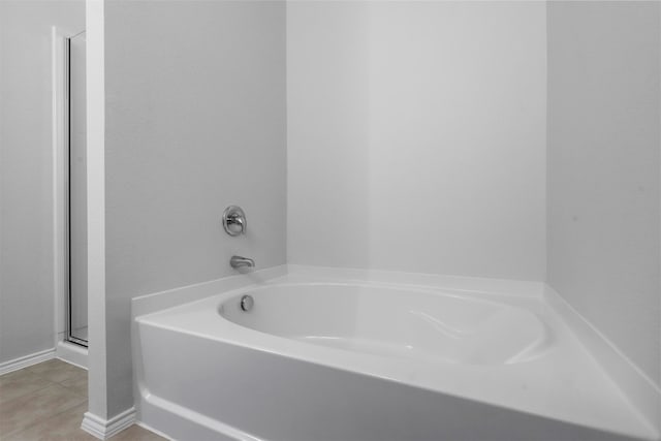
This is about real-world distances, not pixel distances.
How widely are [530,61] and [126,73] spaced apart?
70.9 inches

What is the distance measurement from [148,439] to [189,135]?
4.09 feet

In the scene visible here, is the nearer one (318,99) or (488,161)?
(488,161)

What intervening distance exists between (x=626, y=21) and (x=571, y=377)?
35.0 inches

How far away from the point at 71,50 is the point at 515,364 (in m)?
2.79

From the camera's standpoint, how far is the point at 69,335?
2.02 metres

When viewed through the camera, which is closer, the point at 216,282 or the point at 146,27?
the point at 146,27

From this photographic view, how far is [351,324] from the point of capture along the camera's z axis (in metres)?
1.88

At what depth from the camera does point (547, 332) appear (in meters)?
1.13

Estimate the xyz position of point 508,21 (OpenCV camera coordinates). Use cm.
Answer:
(88, -98, 165)

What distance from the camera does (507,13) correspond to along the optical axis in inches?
65.1

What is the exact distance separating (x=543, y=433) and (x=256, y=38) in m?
2.19

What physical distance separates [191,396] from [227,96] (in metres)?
1.42

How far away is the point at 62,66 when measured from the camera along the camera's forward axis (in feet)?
6.66

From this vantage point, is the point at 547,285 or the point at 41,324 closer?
the point at 547,285

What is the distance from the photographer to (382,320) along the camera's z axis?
5.98 ft

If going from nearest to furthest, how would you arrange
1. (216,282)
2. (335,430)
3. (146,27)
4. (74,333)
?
(335,430)
(146,27)
(216,282)
(74,333)

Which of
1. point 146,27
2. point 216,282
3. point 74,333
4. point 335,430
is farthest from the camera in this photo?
point 74,333

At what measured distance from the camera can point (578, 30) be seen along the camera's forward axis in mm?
1167

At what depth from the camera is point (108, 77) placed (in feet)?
4.13

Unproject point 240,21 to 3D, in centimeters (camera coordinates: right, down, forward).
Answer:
(-51, -111, 188)

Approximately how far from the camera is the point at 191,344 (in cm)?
118

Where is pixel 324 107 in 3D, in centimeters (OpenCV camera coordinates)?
(-4, -72, 214)
